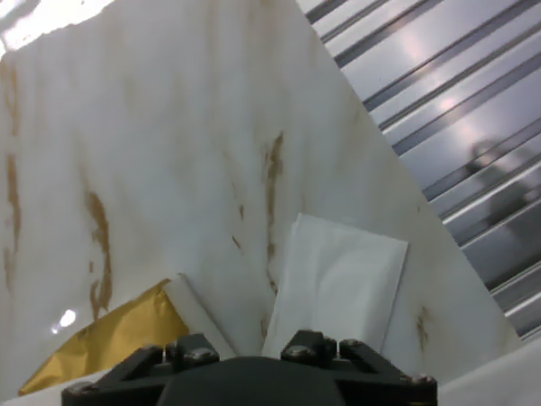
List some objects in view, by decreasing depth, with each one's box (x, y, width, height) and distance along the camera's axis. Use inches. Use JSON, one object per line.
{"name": "white paper sheet", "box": [263, 214, 145, 144], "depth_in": 14.7}
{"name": "gold foil packet", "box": [18, 280, 171, 116], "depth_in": 13.2}

